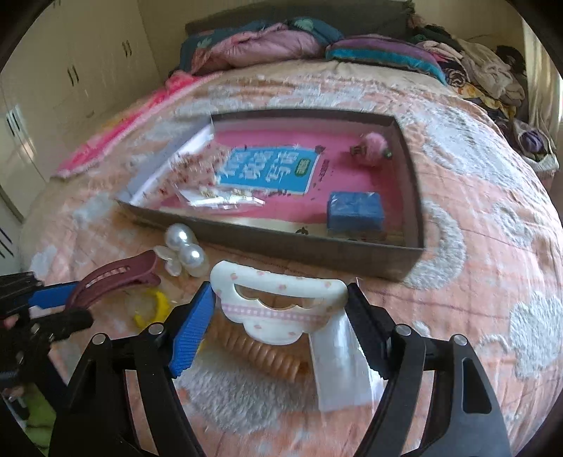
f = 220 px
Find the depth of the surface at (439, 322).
11.2 centimeters from the camera.
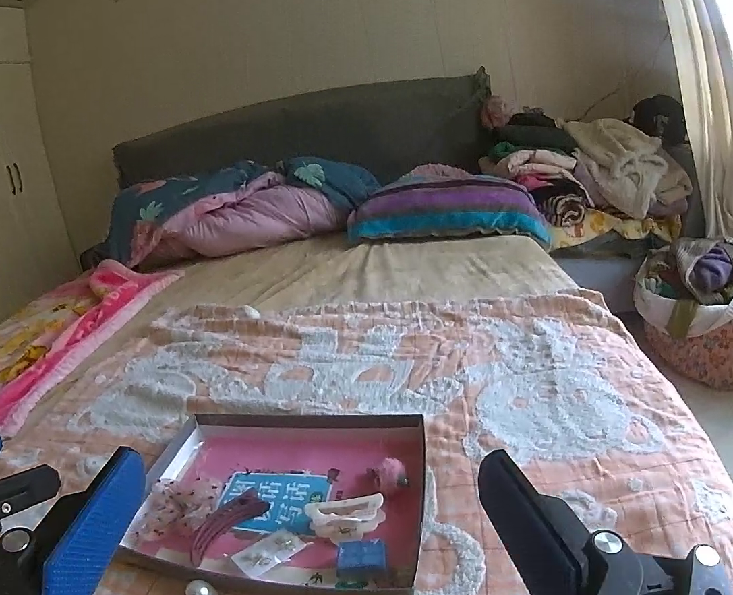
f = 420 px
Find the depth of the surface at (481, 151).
193.8 centimeters from the camera.
